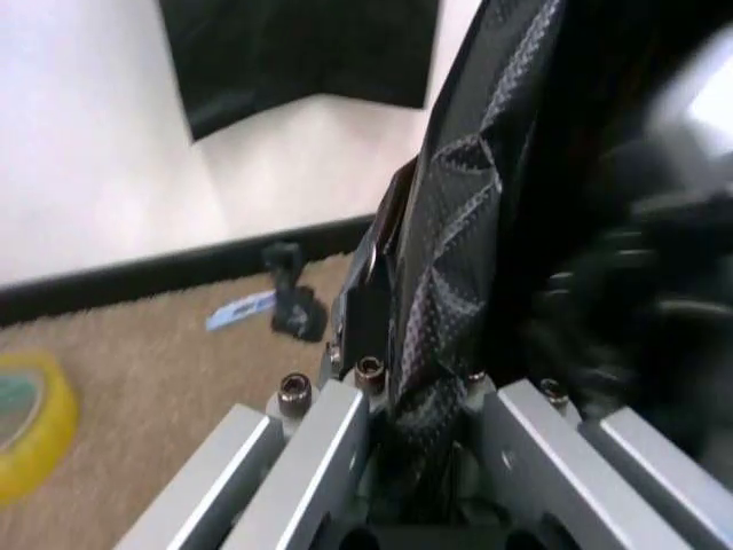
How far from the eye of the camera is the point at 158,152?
1.427 feet

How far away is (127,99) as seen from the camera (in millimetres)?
394

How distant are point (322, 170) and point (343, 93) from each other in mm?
94

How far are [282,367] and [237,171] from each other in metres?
0.200

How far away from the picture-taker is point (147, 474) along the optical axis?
0.396 m

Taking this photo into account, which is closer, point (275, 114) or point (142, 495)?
point (142, 495)

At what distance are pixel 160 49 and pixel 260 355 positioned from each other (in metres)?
0.286

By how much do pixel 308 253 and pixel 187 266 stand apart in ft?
0.572

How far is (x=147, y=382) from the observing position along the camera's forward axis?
18.01 inches

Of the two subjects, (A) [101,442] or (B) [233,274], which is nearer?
(A) [101,442]

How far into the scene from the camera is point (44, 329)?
0.482 metres

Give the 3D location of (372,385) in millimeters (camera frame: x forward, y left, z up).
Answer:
(98, -3, -21)

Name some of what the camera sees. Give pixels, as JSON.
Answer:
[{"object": "bag", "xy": [458, 287]}]

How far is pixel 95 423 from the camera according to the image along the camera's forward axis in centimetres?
42.4

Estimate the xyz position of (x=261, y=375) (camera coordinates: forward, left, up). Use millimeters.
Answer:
(472, 130, -93)

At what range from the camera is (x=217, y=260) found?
1.758ft

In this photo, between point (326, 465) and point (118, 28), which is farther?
point (118, 28)

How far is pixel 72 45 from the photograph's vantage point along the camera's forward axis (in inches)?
13.97
